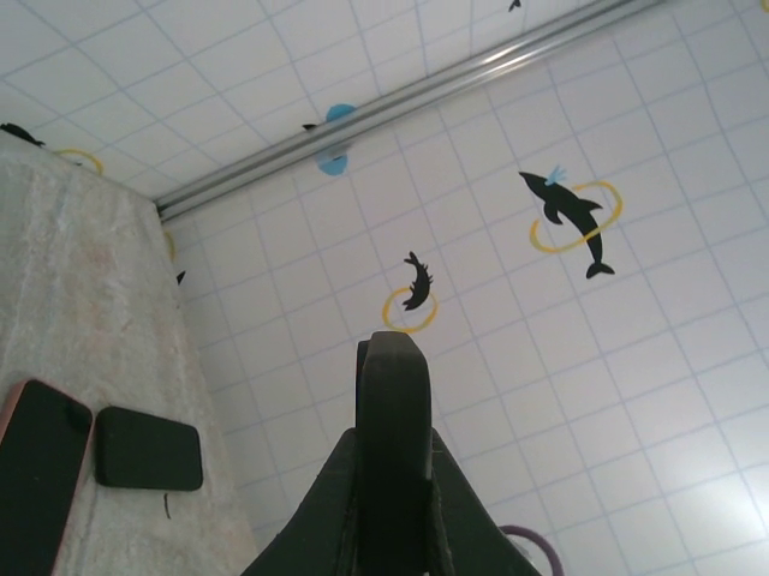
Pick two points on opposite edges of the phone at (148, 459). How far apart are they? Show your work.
True span ≈ 7.2 cm
Edge pixels: (147, 487), (151, 416)
Span in pixels = sqrt((151 - 147)^2 + (487 - 416)^2) = 71 px
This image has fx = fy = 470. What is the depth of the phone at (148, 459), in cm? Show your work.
Depth = focal length * true span / span in pixels = 470 * 7.2 / 71 = 47.7 cm
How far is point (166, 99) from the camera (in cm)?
54.0
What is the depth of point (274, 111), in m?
0.63
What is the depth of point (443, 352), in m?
0.67
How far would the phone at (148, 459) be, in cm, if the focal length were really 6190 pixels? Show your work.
Depth = focal length * true span / span in pixels = 6190 * 7.2 / 71 = 627.7 cm
